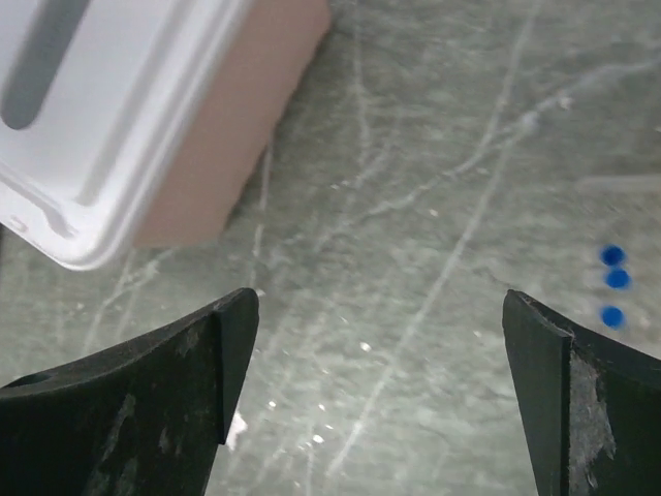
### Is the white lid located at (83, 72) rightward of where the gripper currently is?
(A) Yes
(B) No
B

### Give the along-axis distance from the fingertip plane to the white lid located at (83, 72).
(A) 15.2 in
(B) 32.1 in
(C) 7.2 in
C

